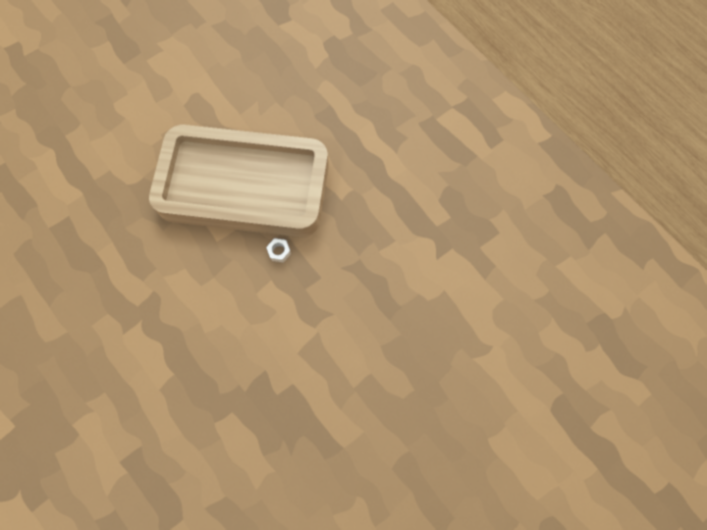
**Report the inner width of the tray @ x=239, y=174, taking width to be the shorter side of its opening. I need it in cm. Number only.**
4.7

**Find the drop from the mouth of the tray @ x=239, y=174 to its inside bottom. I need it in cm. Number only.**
0.8

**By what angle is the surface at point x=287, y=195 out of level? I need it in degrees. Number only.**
0

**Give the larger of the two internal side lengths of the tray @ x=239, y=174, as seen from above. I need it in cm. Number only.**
9.3

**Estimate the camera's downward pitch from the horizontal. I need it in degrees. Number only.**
73

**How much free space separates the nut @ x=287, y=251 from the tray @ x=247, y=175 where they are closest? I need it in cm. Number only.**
0.6

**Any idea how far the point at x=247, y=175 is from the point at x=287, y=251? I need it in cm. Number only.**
6.0

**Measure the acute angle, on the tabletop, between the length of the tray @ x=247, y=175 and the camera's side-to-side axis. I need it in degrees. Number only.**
7

